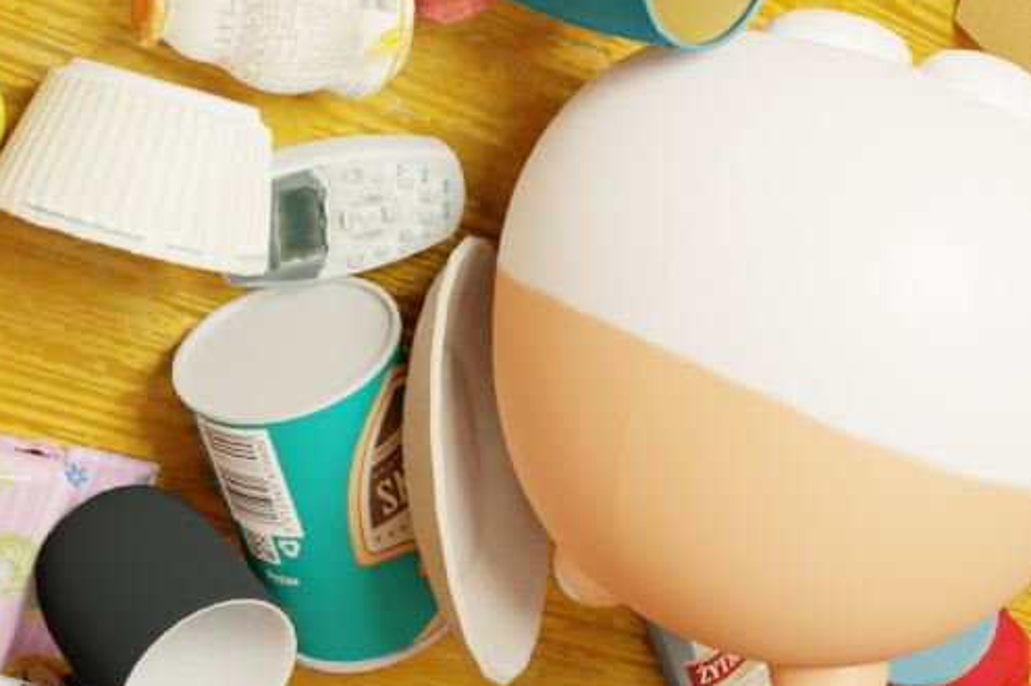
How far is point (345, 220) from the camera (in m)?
0.813
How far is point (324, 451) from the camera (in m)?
0.790
